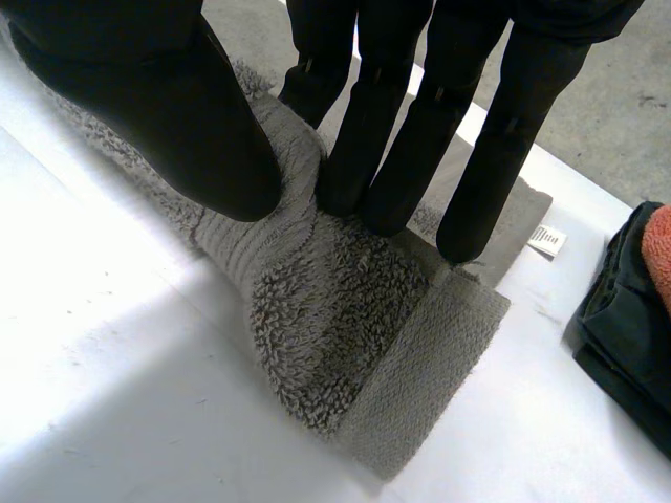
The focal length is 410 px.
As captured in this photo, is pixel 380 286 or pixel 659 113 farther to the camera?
pixel 659 113

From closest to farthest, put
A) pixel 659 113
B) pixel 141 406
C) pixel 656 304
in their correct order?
pixel 141 406
pixel 656 304
pixel 659 113

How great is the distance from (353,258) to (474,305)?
3.9 centimetres

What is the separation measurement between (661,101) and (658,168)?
0.07 metres

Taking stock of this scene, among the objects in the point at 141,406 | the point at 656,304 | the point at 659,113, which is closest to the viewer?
the point at 141,406

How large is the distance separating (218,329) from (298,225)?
0.05m

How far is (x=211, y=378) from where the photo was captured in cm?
12.9

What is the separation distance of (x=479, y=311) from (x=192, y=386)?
90mm

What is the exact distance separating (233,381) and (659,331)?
7.45 inches

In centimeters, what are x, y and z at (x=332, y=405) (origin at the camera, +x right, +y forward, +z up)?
(0.0, 12.4, -4.7)

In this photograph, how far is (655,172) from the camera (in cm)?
47.1

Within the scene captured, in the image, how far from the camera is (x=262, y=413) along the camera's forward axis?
12.8 centimetres

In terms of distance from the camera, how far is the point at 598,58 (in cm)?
45.4

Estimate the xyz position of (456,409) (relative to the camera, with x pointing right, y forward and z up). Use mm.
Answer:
(48, 159, -62)

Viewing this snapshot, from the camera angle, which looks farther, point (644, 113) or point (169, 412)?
point (644, 113)

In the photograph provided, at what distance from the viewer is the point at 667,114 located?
443mm

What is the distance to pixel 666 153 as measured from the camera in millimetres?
458

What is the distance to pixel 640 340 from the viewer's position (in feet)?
0.61

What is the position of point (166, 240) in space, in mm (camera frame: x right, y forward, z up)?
(-62, 155, 3)

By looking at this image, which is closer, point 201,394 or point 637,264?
point 201,394

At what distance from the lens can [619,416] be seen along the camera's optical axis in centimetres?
18.8

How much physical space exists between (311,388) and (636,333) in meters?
0.16

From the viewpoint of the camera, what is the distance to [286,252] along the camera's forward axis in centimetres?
13.2
